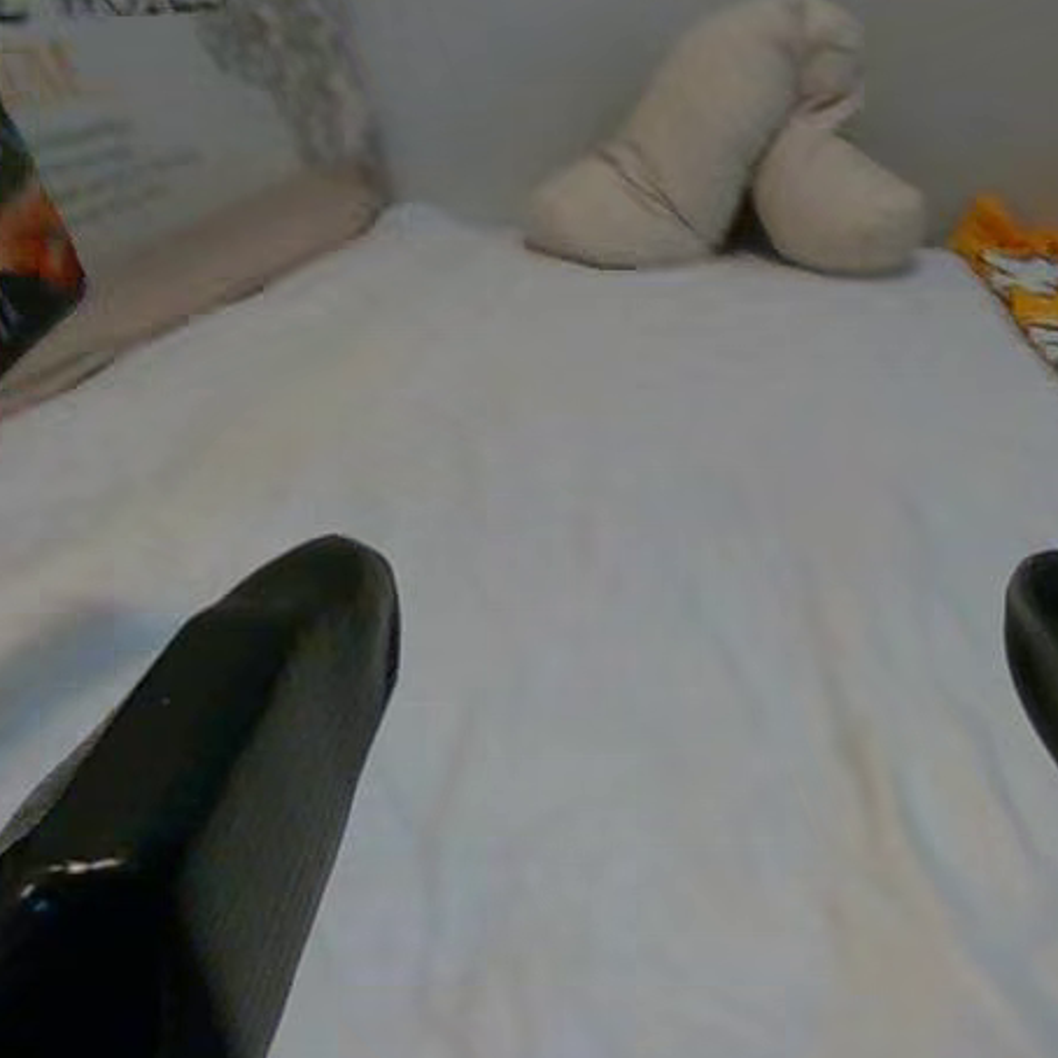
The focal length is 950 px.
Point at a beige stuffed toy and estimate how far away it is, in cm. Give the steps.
Pixel: (730, 138)
Endpoints: (725, 237), (732, 6)
Size in the image = sqrt((732 - 725)^2 + (237 - 6)^2) = 231 px
Physical size ≈ 25.7 cm
Distance from the camera = focal length * physical size / size in the image = 950 * 25.7 / 231 = 105.7 cm
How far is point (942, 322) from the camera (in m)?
0.936
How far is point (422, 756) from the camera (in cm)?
40.0
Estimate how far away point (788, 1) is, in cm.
107.2
